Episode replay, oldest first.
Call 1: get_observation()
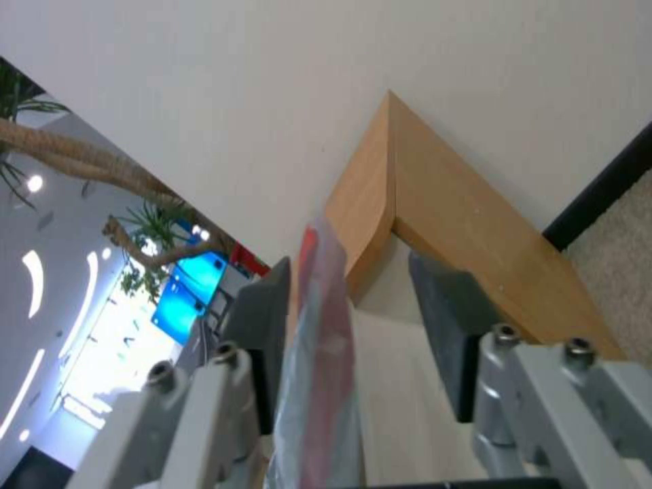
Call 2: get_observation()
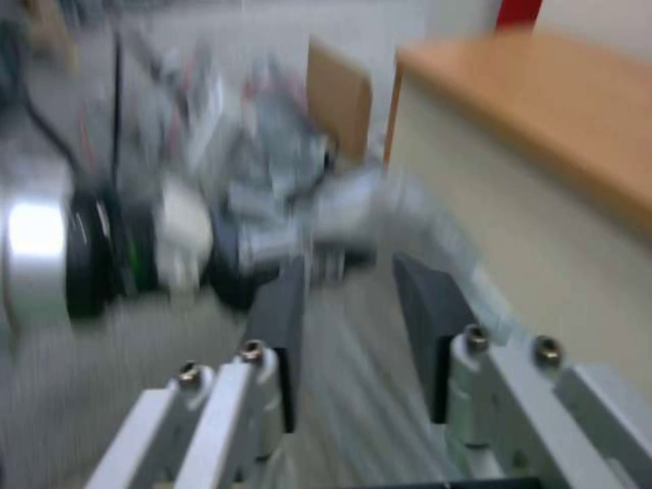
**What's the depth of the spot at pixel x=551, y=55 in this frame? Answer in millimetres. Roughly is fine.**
Approximately 461 mm.

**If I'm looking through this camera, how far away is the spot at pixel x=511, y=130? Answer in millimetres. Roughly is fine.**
Roughly 310 mm from the viewpoint.

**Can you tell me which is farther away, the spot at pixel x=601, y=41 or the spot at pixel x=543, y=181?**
That's the spot at pixel x=601, y=41.

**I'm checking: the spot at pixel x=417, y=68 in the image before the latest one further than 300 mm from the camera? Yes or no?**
yes

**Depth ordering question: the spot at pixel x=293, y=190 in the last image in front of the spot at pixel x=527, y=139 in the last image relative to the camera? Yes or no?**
no

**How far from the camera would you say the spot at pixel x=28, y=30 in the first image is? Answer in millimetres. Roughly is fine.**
The camera is 667 mm from the spot at pixel x=28, y=30 in the first image.

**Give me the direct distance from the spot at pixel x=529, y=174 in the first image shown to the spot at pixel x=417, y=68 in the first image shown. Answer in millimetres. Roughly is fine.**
Best guess: 277 mm.

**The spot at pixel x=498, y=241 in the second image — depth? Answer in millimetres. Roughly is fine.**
Roughly 364 mm from the viewpoint.

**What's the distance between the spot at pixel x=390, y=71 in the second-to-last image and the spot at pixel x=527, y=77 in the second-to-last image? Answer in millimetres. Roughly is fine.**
240 mm or so.

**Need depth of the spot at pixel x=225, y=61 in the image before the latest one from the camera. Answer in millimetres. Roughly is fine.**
Estimated at 642 mm.

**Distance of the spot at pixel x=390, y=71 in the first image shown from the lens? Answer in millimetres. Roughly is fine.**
Approximately 607 mm.

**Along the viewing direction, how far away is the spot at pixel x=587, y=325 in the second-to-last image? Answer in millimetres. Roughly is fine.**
It's roughly 472 mm from the lens.

